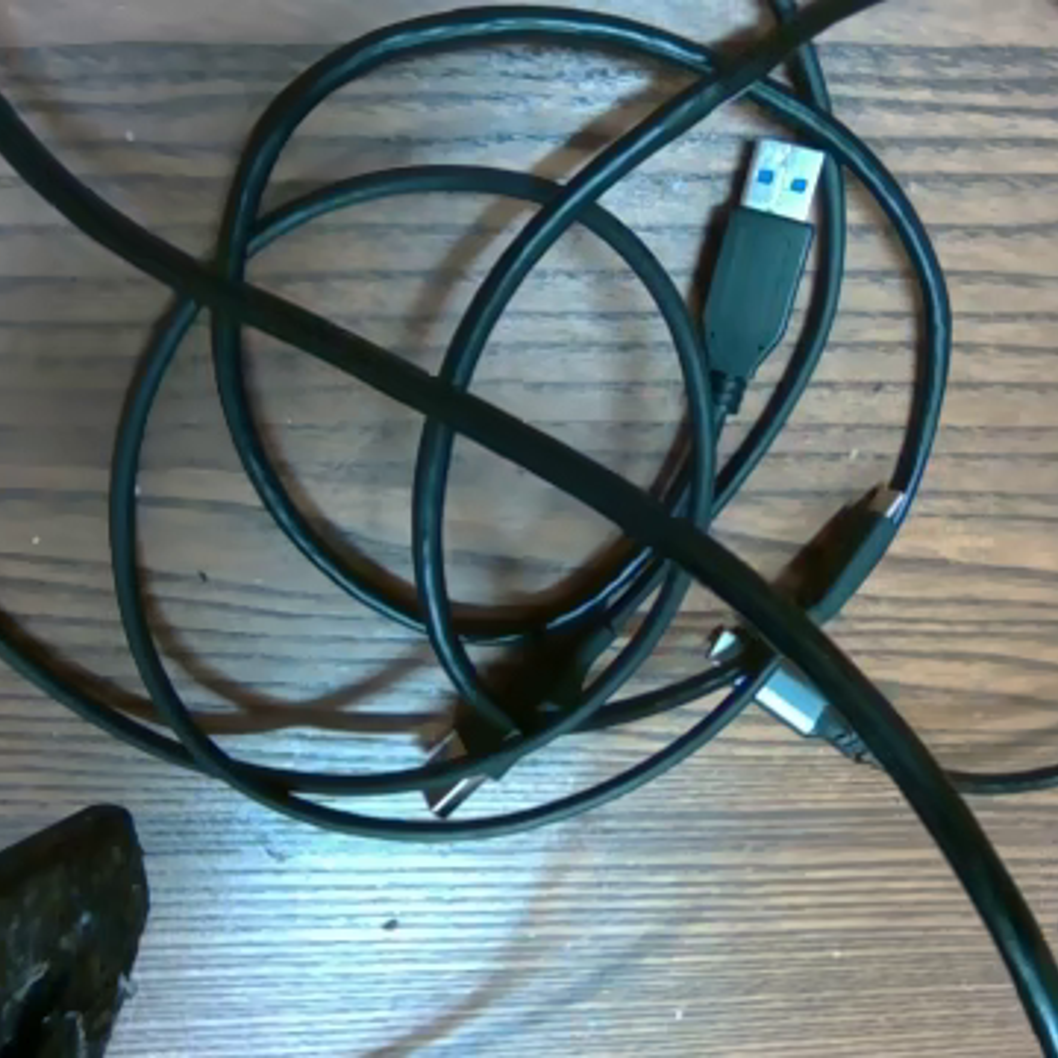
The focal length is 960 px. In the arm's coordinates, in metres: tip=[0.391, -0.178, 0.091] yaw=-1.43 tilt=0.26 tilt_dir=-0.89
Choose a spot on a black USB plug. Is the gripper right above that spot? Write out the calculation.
Black USB plug: pixel (771, 221)
Spot straight below the gripper: (503, 548)
Offset right in the image ≈ 0.048 m
Offset up in the image ≈ 0.061 m
Image right, in the arm's axes = (cos(yaw), sin(yaw)) = (cos(-1.43), sin(-1.43)) = (0.140, -0.990)
Image up, in the arm's axes = (-sin(yaw), cos(yaw)) = (0.990, 0.140)
Move = offset right × image right + offset up × image up = 0.048 × (0.140, -0.990) + 0.061 × (0.990, 0.140) = (0.067, -0.039) m
New position = tip + move = (0.391, -0.178) + (0.067, -0.039) = (0.458, -0.217) m
Distance to move = √(0.067² + (-0.039)²) = 0.078 m
Lined up (within 0.02 m)? 0.078 ≥ 0.02, so no
